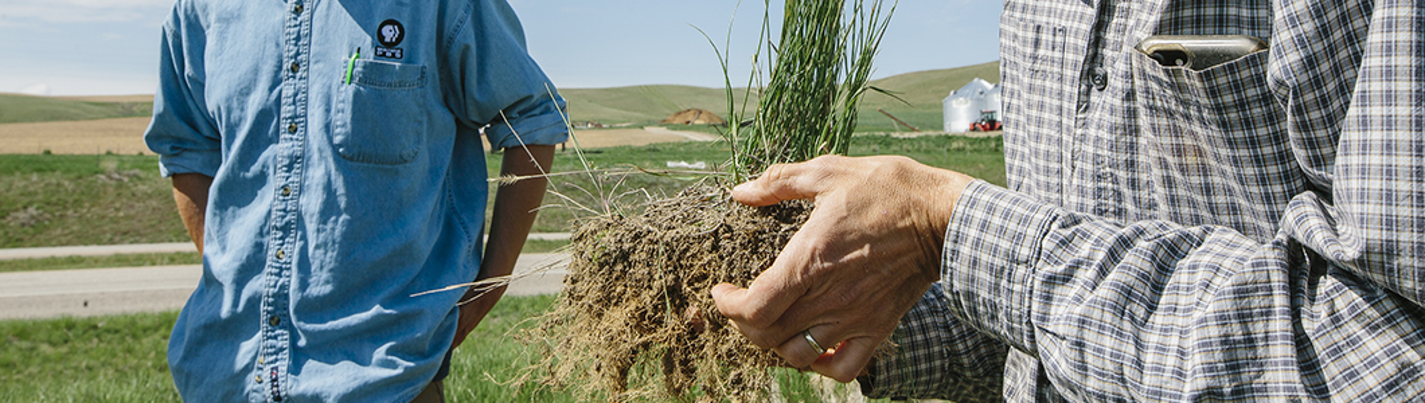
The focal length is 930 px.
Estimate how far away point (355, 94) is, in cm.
122.7
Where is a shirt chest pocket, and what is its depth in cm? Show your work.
Position in the image: (381, 113)
Opposite edges: (364, 163), (398, 63)
Size in the image = √((398 - 364)² + (163 - 63)²) = 106 px
Physical size ≈ 14.0 cm
Depth = focal length · physical size / size in the image = 930 · 14.0 / 106 = 122.8 cm
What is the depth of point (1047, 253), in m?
0.748
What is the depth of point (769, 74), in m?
1.114
